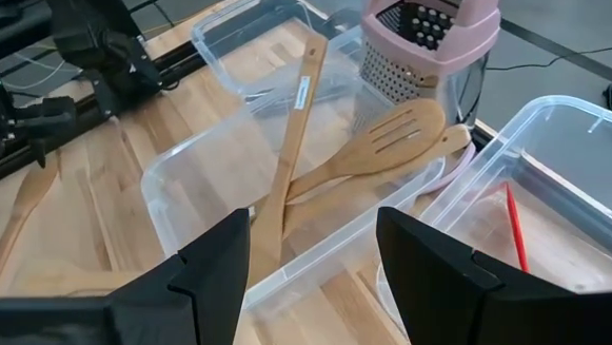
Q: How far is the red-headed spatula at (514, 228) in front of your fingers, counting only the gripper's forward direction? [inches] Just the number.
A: 8.9
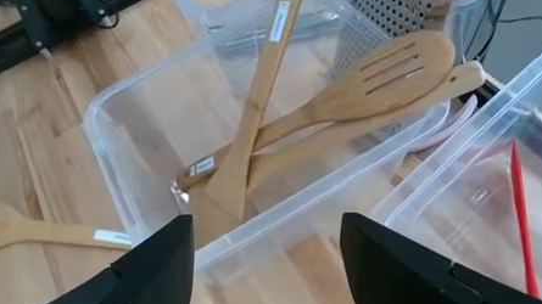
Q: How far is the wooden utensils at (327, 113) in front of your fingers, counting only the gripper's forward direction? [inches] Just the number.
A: 9.0
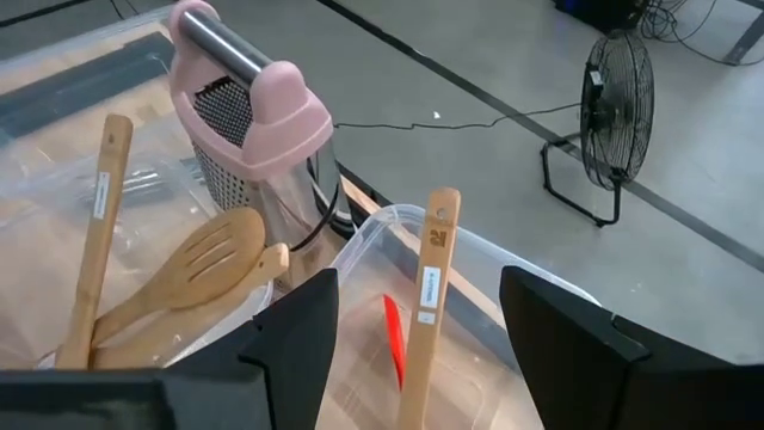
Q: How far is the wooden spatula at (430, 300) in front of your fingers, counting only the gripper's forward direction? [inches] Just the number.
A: 5.4
